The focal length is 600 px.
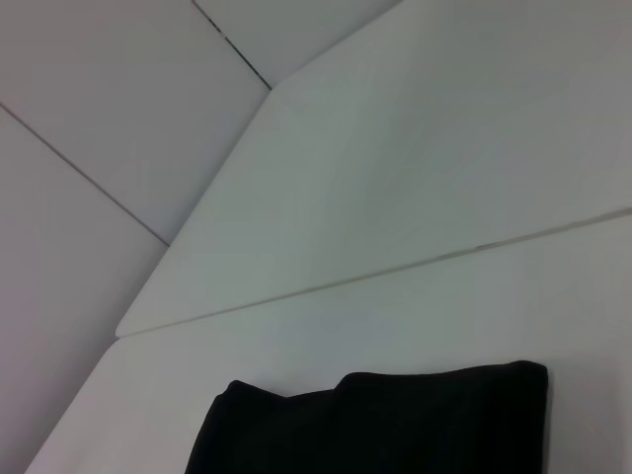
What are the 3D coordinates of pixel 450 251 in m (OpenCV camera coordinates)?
(0.094, 0.009, 0.434)

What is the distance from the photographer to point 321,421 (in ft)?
1.326

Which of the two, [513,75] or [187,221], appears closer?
[513,75]

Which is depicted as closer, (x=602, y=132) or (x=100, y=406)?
(x=602, y=132)

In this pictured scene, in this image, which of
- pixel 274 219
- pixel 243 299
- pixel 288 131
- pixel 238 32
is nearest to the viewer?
pixel 243 299

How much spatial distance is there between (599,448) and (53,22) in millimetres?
888

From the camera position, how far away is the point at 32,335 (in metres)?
0.801

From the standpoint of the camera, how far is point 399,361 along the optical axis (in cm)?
39.3

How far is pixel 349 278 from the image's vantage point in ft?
1.656

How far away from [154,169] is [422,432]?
73.3cm

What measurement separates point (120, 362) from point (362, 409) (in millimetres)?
452

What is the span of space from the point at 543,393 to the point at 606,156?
17.3cm

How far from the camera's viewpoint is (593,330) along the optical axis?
30.9 cm

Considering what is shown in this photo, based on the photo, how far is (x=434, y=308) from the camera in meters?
0.404

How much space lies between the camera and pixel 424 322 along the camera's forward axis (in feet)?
1.320

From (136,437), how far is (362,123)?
0.422m

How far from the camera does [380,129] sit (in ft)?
2.191

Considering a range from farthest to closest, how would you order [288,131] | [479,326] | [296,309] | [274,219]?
[288,131] > [274,219] > [296,309] > [479,326]

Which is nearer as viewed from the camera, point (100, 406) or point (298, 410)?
point (298, 410)

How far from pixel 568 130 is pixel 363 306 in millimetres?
197

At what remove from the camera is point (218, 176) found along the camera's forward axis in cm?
101.2

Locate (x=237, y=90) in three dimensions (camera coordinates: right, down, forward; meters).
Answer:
(-0.153, -0.272, 1.095)

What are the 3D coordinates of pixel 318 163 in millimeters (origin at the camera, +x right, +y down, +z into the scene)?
(-4, -92, 729)
